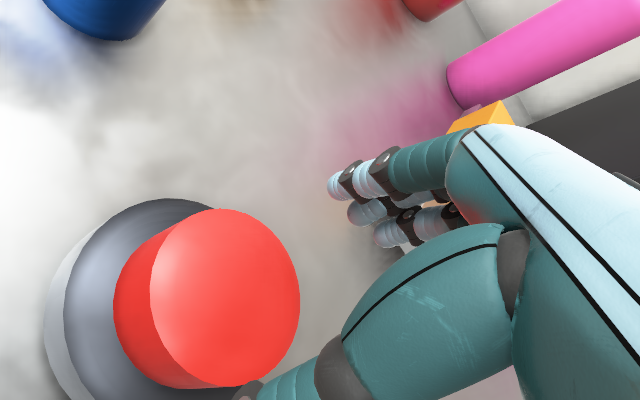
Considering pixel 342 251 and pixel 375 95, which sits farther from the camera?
pixel 375 95

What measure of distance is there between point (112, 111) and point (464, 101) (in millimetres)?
425

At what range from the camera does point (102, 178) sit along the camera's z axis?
0.784 feet

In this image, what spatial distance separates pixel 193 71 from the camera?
30.1 cm

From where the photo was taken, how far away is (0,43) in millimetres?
224

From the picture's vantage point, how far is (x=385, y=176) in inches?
5.87

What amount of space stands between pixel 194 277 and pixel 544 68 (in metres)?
0.47

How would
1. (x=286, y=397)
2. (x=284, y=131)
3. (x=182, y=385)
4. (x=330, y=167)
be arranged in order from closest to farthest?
(x=286, y=397) < (x=182, y=385) < (x=284, y=131) < (x=330, y=167)

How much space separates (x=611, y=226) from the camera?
0.07 meters

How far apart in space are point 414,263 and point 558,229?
2.4cm

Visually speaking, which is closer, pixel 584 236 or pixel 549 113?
pixel 584 236

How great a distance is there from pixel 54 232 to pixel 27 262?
0.057 feet

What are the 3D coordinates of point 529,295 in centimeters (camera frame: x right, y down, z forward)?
(3.1, 1.4, 6.9)

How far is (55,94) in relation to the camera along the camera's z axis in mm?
235

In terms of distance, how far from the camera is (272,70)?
0.35m

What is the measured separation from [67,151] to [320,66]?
0.747 ft

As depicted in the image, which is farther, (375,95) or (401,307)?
(375,95)

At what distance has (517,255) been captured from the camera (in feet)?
0.25

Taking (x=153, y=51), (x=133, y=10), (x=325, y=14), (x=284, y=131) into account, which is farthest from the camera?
(x=325, y=14)

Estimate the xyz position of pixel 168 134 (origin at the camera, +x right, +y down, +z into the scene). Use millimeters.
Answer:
(-89, -38, 274)

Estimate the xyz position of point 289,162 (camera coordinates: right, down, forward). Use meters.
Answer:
(-0.022, -0.027, 0.337)

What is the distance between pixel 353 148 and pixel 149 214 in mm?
225

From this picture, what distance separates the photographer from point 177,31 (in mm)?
302
